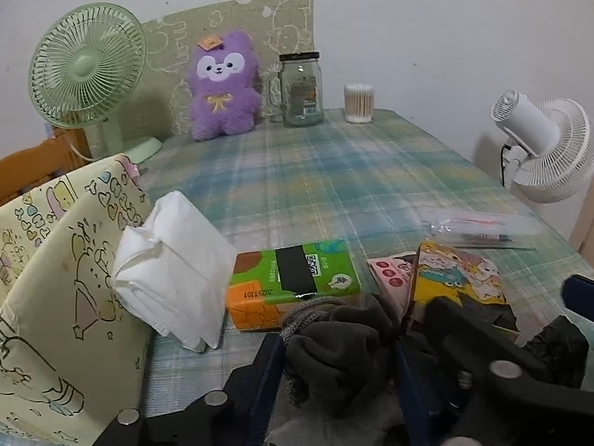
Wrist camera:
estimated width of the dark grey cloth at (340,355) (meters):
0.052
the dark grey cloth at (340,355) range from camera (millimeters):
105
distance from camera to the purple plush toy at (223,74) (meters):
0.438
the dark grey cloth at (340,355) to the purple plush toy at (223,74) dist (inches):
21.2
